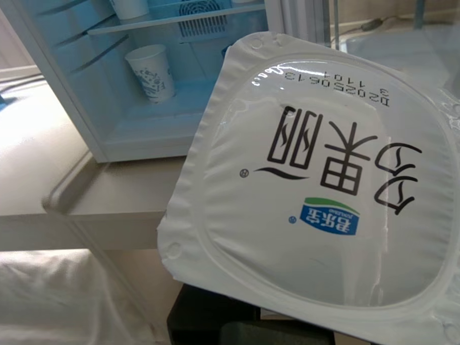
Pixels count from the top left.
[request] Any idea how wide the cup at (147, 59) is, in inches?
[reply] It measures about 2.4 in.
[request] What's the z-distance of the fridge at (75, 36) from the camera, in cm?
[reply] That's 49.4 cm.
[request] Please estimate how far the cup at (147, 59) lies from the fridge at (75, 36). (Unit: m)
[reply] The distance is about 0.111 m.
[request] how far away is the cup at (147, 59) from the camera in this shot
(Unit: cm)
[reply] Roughly 57.2 cm.
